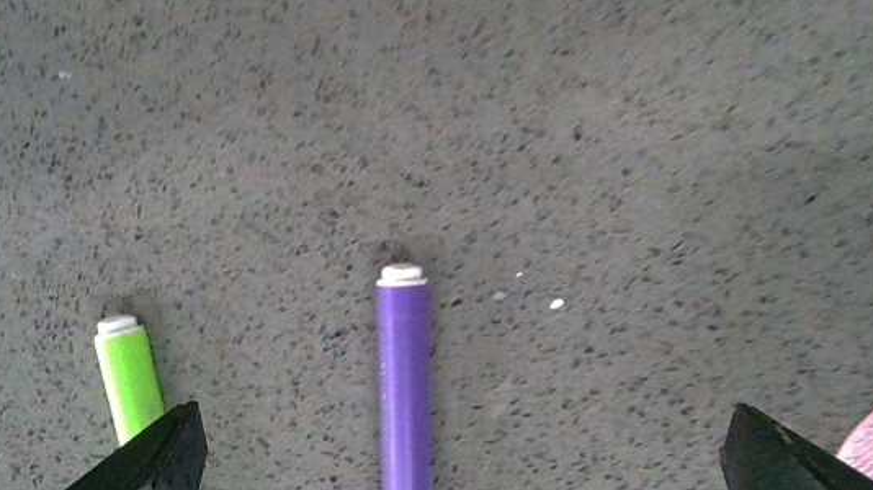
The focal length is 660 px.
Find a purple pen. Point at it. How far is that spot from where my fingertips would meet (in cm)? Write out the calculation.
Where the fingertips would meet: pixel (455, 431), depth ~ 10.2 cm
Purple pen: pixel (404, 309), depth ~ 19.4 cm
Ahead = object depth - fingertip depth = 19.4 - 10.2 = 9.2 cm
Right of the fingertips ~ -0.7 cm
Down from the fingertips ~ -1.7 cm
Distance = sqrt(ahead**2 + right**2 + down**2) = sqrt(9.2**2 + (-0.7)**2 + (-1.7)**2) = 9.4 cm
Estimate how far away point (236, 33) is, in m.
0.20
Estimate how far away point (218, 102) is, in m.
0.21
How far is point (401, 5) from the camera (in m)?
0.20
